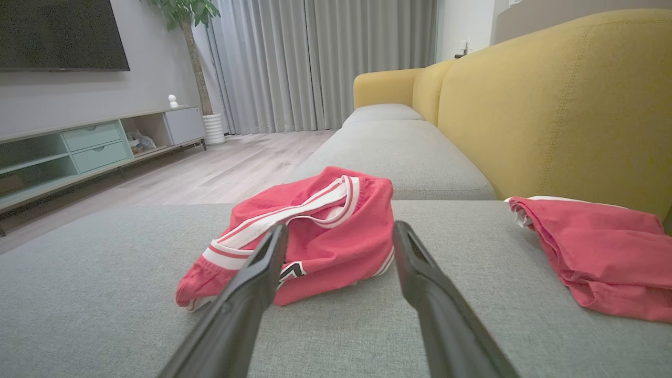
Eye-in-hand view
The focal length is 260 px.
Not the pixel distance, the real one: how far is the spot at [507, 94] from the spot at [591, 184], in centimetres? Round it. Somewhere around 30 centimetres.
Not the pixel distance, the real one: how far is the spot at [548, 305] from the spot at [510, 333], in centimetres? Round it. Somewhere around 6 centimetres.
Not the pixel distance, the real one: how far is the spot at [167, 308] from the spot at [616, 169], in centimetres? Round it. Somewhere around 78 centimetres.
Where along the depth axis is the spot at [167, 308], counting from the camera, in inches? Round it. Looks like 10 inches.
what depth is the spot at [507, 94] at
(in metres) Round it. It's roughly 0.66 metres from the lens.
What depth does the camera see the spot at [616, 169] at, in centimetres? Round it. About 49 centimetres from the camera.
